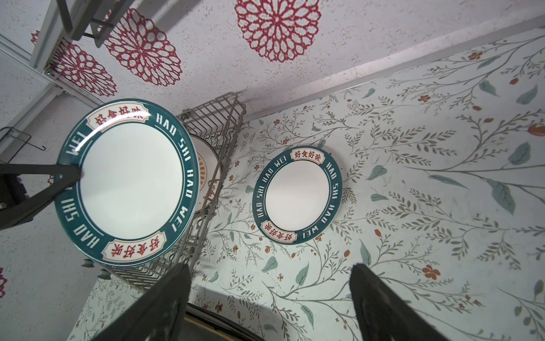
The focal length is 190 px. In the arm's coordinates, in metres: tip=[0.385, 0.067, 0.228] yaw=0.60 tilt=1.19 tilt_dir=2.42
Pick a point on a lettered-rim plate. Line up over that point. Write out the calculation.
Lettered-rim plate: pixel (296, 154)
Where the gripper would land: (359, 301)
Offset right in the picture: about -0.053 m
Offset up in the picture: about 0.239 m
Picture right, in the arm's axes = (cos(yaw), sin(yaw)) = (cos(0.60), sin(0.60)) = (0.825, 0.565)
Picture up, in the arm's axes = (-sin(yaw), cos(yaw)) = (-0.565, 0.825)
Move = offset right * picture right + offset up * picture up = -0.053 * (0.825, 0.565) + 0.239 * (-0.565, 0.825) = (-0.179, 0.167) m
Target = tip + move = (0.385, 0.067) + (-0.179, 0.167) = (0.206, 0.234) m
Length of the move = sqrt((-0.179)^2 + 0.167^2) = 0.245 m
Lined up already (within 0.02 m)? 0.245 >= 0.02, so no
